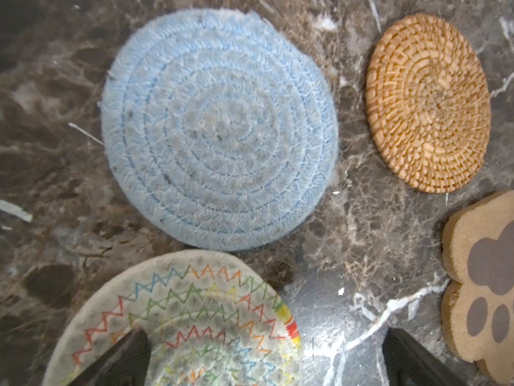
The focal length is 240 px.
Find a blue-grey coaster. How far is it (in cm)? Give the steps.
Position in the image: (221, 137)
Endpoints: (144, 215), (290, 42)
Size in pixels = sqrt((290 - 144)**2 + (215 - 42)**2) = 226 px
True size ~ 10.4 cm
Distance from the camera = focal length * true size / size in pixels = 240 * 10.4 / 226 = 11.0 cm
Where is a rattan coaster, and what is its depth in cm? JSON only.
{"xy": [427, 96], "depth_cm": 15.1}
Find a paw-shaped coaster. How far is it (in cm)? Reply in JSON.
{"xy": [498, 265], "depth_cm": 16.8}
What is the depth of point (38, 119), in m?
0.093
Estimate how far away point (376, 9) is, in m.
0.145
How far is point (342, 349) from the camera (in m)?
0.133
